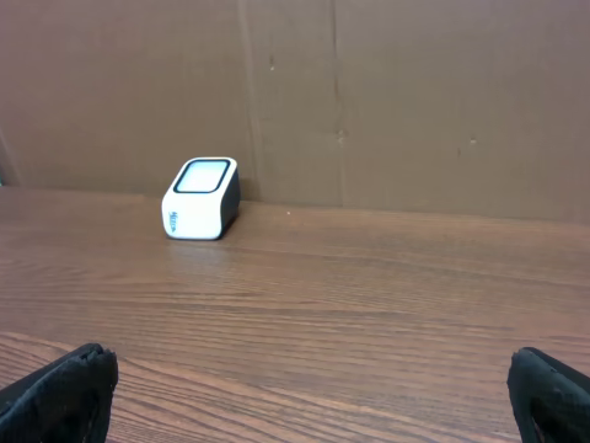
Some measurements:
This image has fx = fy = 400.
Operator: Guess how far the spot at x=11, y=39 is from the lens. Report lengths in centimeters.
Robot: 77.6 centimeters
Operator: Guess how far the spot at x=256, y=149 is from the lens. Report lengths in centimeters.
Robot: 67.2 centimeters
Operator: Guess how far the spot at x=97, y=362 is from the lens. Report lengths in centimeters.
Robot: 9.1 centimeters
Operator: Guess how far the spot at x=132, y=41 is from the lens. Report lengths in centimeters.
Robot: 67.5 centimeters
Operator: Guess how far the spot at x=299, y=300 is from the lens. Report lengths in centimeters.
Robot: 43.4 centimeters
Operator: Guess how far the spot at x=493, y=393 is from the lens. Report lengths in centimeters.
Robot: 30.0 centimeters
